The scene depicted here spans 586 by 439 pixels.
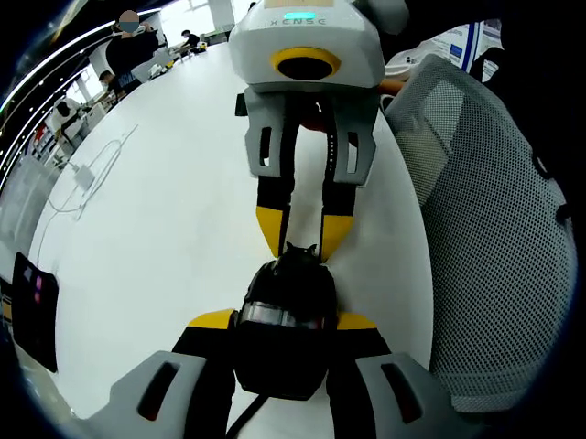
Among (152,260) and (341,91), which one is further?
(152,260)

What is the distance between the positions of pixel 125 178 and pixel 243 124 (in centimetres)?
23.8

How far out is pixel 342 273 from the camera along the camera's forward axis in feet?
0.549

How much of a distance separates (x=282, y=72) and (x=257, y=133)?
62 mm

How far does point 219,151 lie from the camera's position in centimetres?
25.5

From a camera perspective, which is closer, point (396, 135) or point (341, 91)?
point (341, 91)

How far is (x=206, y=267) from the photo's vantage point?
6.86 inches

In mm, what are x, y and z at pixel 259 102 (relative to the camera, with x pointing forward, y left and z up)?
(115, 20, 83)

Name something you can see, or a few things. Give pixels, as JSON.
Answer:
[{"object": "blade hook", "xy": [301, 250]}]

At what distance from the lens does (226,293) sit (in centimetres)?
16.2

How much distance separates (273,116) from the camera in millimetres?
118

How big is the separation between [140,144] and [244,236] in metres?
0.355

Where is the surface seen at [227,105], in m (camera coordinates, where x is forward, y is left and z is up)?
(0.328, 0.124, 0.237)

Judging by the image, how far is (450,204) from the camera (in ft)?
0.566

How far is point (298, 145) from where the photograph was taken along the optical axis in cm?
24.7

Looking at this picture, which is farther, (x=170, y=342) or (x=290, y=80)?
(x=170, y=342)

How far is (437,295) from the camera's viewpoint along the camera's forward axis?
0.528 ft

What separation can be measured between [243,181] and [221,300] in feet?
0.444
